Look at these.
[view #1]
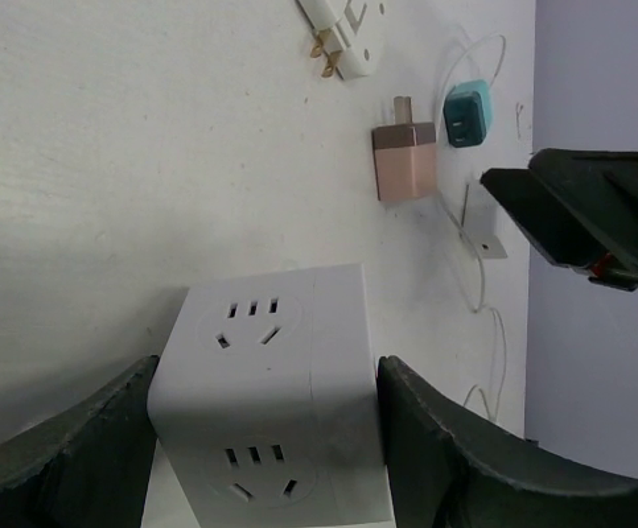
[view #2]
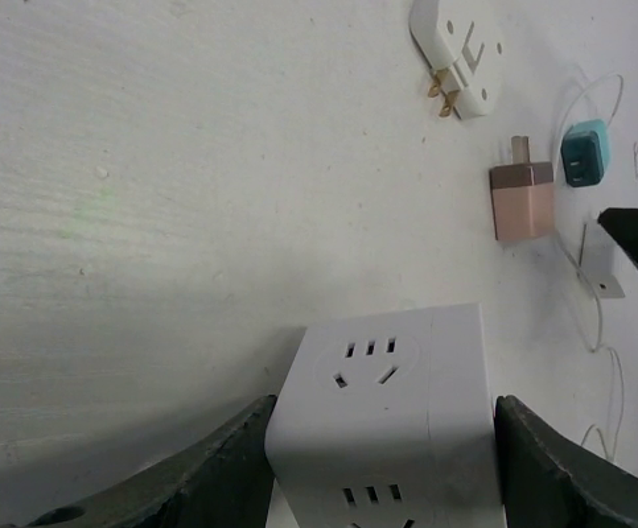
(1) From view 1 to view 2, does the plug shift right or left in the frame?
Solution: right
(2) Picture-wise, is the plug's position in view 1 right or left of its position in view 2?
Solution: left
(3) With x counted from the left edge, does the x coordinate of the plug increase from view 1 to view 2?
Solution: yes
